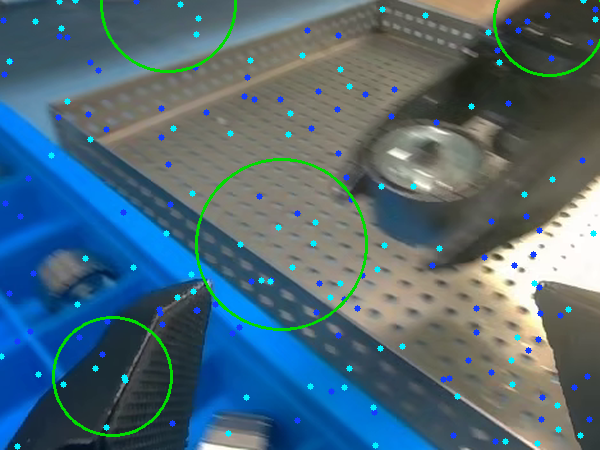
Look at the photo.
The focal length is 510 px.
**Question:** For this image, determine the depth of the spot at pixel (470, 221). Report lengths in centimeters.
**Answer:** Around 15.0cm.

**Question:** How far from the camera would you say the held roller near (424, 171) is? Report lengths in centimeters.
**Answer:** Around 15.6cm.

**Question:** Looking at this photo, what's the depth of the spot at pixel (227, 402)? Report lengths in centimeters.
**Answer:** Around 21.9cm.

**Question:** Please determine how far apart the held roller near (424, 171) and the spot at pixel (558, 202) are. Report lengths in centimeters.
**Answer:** Around 4.5cm.

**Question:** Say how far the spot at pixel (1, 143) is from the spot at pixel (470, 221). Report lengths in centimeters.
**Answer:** Around 29.1cm.

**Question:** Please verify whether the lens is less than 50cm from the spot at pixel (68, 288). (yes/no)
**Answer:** Yes.

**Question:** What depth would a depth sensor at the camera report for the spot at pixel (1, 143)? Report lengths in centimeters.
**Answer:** Around 31.5cm.

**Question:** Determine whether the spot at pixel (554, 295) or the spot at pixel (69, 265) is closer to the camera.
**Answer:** The spot at pixel (554, 295).

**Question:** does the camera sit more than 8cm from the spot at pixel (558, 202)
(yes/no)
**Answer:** Yes.

